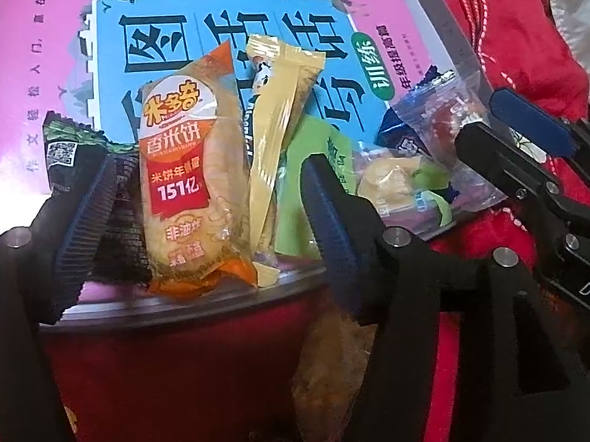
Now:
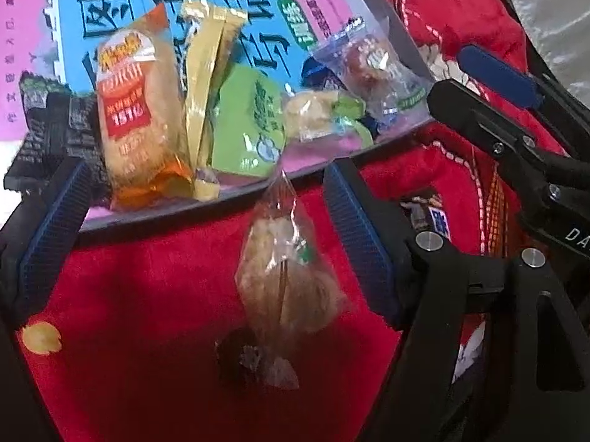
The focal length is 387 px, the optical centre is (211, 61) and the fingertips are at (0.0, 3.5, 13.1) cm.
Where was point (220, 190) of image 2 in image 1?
[280, 276]
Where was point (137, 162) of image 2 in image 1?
[188, 256]
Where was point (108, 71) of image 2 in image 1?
[155, 126]
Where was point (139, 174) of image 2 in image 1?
[190, 269]
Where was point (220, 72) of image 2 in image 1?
[290, 129]
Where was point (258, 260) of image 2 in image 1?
[319, 365]
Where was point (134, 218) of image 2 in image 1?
[180, 315]
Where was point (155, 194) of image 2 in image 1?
[207, 288]
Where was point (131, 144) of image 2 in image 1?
[181, 229]
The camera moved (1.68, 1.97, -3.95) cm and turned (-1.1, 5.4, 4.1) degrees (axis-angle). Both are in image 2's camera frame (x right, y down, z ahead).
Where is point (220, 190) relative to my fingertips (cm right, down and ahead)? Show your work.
Match in image 1: (280, 276)
Lens distortion: too large to triangulate
Estimated depth ≈ 18.6 cm
Right of the camera ≈ 0.5 cm
Down from the camera ≈ 6.5 cm
Offset = (right, down, depth) - fingertips = (0.5, 6.5, 18.6) - (0.0, 3.5, 13.1) = (0.5, 3.0, 5.5) cm
Between the fingers? no
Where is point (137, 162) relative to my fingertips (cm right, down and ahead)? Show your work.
Match in image 1: (188, 256)
Lens distortion: too large to triangulate
Estimated depth ≈ 15.4 cm
Right of the camera ≈ -3.1 cm
Down from the camera ≈ 4.2 cm
Offset = (right, down, depth) - fingertips = (-3.1, 4.2, 15.4) - (0.0, 3.5, 13.1) = (-3.1, 0.7, 2.3) cm
Between the fingers? no
